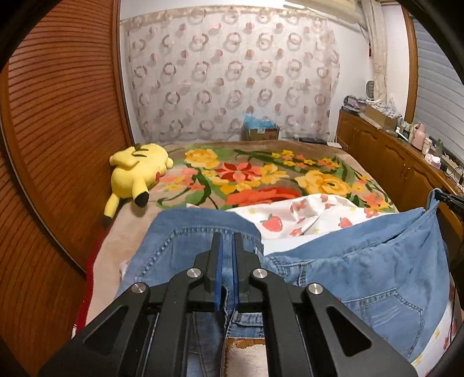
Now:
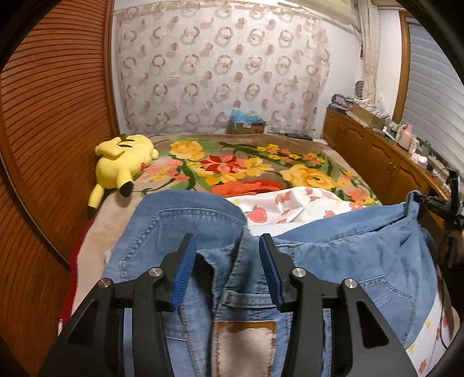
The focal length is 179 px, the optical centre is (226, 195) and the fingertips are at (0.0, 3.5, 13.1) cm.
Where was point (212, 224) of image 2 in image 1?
[225, 241]
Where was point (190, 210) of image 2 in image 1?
[203, 228]
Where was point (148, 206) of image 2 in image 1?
[162, 223]
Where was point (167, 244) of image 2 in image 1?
[181, 262]
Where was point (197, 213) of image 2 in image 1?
[210, 231]
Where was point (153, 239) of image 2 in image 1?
[168, 257]
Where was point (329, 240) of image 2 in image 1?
[341, 253]
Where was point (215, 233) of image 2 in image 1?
[228, 251]
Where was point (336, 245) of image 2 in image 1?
[349, 259]
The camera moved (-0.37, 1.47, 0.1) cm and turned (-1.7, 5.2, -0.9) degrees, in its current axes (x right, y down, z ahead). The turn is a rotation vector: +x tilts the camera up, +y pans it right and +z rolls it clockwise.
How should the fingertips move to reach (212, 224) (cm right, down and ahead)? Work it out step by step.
In image 1: (225, 241)
Lens distortion: too large to triangulate
Depth by eye: about 19.3 cm
Right of the camera = (x - centre x) * depth / focal length = (212 - 226) * 19.3 / 179 = -1.5 cm
Down from the camera = (y - centre y) * depth / focal length = (224 - 195) * 19.3 / 179 = 3.1 cm
Offset = (right, down, depth) - fingertips = (-1.5, 3.1, 19.3) - (0.0, 3.5, 13.1) = (-1.5, -0.4, 6.2) cm
Between the fingers? no
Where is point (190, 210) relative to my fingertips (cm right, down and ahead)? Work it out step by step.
In image 1: (203, 228)
Lens distortion: small
Without the rotation = (203, 228) rotated by (1.7, -5.2, 0.9) degrees = (186, 223)
Disparity in y = 223 - 210 = 13 px
Pixels from centre = 223 - 195 = 28 px
Depth = (focal length * move down - pixels from centre * move ahead) / disparity = (179 * 1.47 - 28 * 0.1) / 13 = (263.13 - 2.8) / 13 = 260.33 / 13 = 20.0 cm
Right of the camera = (x - centre x) * depth / focal length = (190 - 226) * 20.0 / 179 = -4.0 cm
Down from the camera = (y - centre y) * depth / focal length = (210 - 195) * 20.0 / 179 = 1.7 cm
Offset = (right, down, depth) - fingertips = (-4.0, 1.7, 20.0) - (0.0, 3.5, 13.1) = (-4.0, -1.8, 6.9) cm
Between the fingers? no
